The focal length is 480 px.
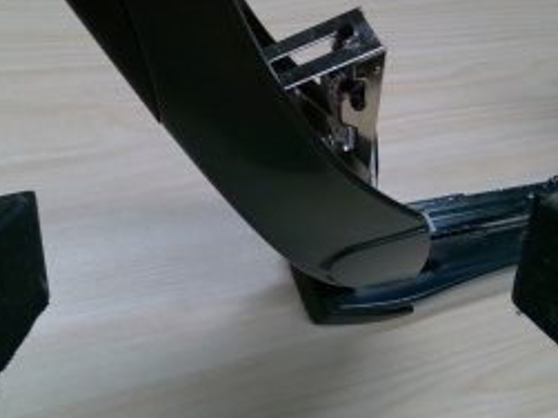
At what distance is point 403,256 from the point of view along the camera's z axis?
17.4cm

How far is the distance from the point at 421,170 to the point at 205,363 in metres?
0.172

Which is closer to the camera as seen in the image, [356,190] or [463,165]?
[356,190]

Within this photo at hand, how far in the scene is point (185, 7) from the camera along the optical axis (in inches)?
2.52

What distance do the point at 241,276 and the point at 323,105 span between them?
13.1cm

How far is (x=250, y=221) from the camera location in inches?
4.73

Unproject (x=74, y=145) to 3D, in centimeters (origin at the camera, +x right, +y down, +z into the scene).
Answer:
(-10.7, -3.3, 24.4)

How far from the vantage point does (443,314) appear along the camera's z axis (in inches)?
9.62

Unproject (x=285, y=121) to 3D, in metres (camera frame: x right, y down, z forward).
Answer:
(0.001, -0.016, 0.089)

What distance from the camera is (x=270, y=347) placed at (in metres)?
0.214

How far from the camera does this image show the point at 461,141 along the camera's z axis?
1.036ft

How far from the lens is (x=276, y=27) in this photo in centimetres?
33.5

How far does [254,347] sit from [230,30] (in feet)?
0.550

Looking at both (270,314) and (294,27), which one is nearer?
(270,314)

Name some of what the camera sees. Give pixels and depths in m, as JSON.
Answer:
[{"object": "metal staple channel", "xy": [490, 214], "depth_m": 0.229}, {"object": "lid", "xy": [243, 123], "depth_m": 0.087}]

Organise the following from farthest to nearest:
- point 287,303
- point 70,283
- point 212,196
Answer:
point 212,196, point 287,303, point 70,283

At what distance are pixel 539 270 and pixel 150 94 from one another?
0.251 feet

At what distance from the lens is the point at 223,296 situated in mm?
221
